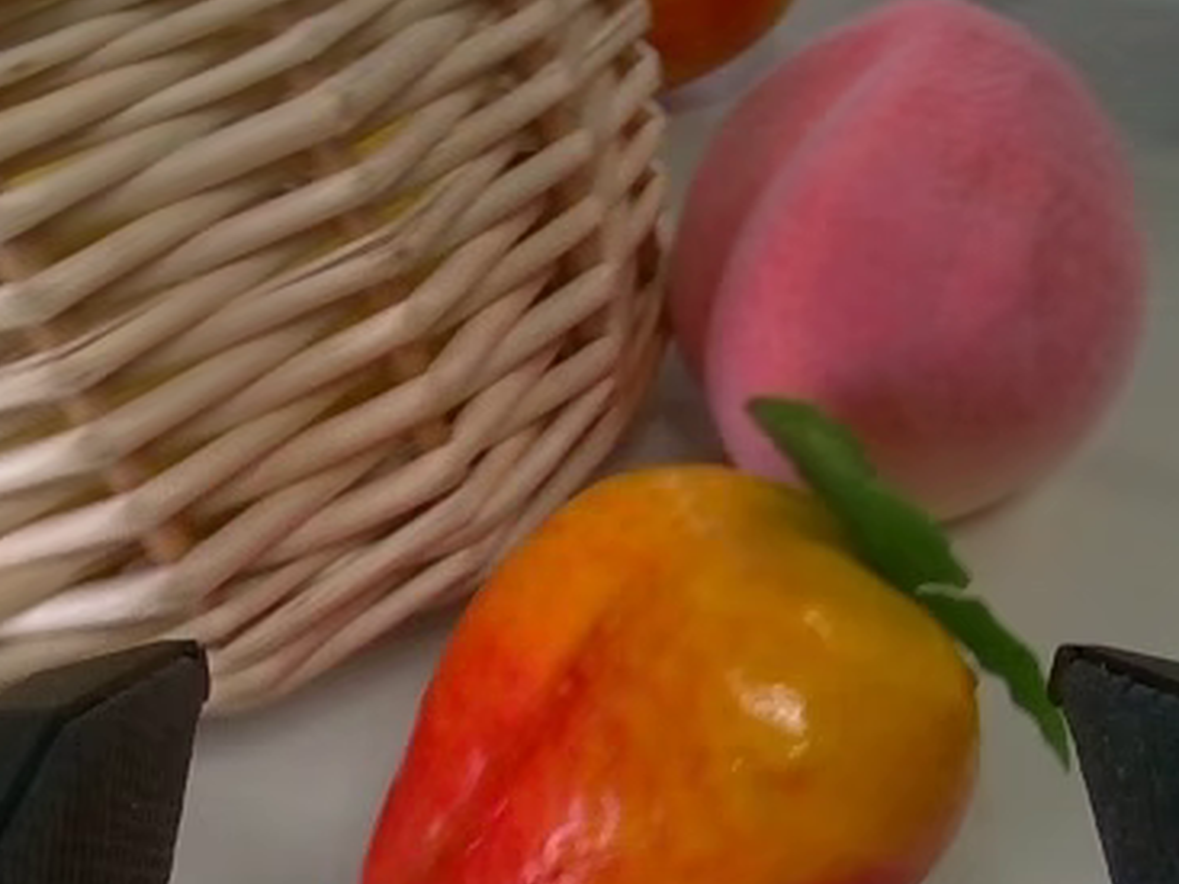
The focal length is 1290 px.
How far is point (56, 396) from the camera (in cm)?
13.6
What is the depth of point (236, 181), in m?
0.138
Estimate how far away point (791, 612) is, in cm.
12.7
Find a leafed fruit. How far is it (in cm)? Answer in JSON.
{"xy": [695, 721], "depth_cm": 12.6}
